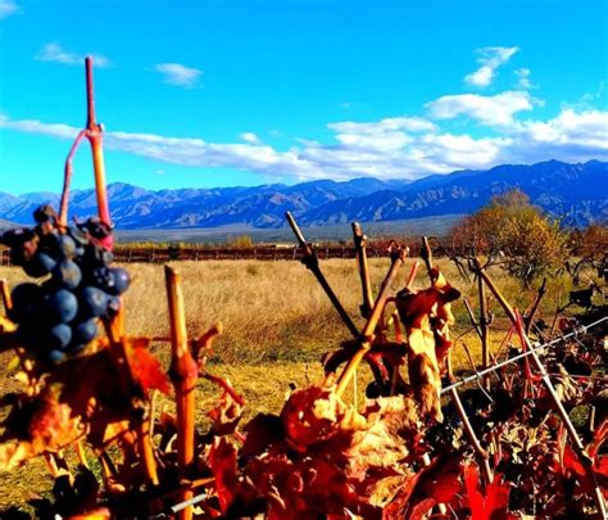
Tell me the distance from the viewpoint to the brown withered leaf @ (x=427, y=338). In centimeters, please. approximately 88.1 centimeters
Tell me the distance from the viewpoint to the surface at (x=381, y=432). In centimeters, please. approximately 85.2 centimeters
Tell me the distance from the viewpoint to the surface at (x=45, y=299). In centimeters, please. approximately 66.0 centimeters
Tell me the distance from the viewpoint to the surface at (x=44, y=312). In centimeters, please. approximately 66.1 centimeters
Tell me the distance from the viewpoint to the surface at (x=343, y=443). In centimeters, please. approximately 80.7 centimeters
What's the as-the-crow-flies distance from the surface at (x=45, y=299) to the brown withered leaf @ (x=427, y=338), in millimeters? approximately 347 millimeters
